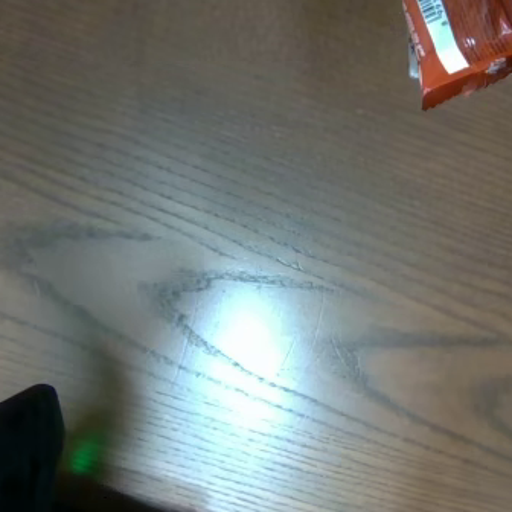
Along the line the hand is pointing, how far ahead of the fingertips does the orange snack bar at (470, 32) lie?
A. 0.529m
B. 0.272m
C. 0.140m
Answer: C.
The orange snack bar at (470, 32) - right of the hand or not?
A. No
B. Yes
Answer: B.
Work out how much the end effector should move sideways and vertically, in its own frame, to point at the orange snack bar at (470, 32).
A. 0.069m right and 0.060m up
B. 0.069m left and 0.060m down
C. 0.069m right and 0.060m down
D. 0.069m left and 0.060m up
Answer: A.
